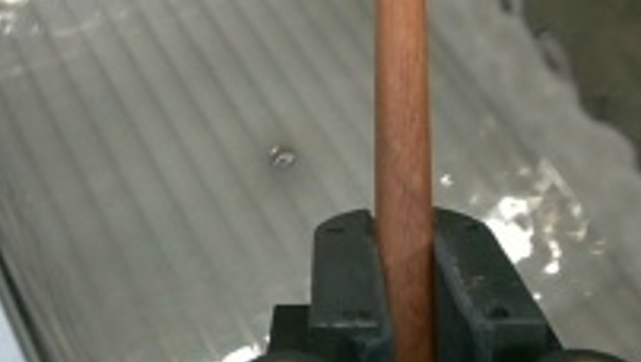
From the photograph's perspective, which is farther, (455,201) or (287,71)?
(287,71)

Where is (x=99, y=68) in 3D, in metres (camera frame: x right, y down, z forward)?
(-0.071, -0.036, 0.227)

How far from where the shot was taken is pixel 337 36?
24.2 centimetres

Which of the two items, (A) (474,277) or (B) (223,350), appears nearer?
(A) (474,277)

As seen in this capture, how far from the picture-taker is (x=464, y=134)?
0.739 feet

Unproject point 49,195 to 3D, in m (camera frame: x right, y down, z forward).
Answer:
(-0.079, 0.004, 0.202)

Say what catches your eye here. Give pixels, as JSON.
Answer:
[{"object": "reddish-brown wooden chopstick", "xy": [401, 109]}]

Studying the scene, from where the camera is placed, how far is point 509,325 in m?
0.07

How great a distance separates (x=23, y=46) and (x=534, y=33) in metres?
0.17

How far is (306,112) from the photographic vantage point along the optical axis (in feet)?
0.74

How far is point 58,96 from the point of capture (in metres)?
0.22

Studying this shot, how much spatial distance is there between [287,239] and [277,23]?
8.2 centimetres

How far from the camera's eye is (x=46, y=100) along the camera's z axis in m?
0.22

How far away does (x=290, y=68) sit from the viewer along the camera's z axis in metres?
0.23

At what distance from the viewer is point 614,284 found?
20.4 cm

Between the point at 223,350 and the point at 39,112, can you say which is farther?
the point at 39,112

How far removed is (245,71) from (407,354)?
0.16 metres

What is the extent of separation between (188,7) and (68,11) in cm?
4.0
